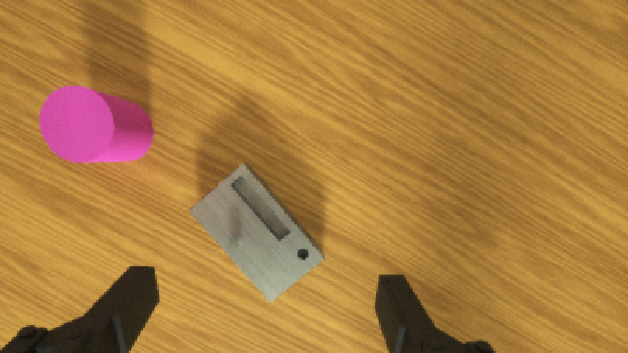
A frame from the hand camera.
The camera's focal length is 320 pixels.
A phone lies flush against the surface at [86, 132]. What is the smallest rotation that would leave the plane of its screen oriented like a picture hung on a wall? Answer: about 90°
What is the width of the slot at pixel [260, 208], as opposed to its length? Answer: about 1cm
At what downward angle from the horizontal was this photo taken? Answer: about 86°
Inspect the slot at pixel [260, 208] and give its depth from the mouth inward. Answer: about 1cm
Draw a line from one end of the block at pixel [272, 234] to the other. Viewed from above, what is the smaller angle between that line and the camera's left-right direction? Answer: about 50°
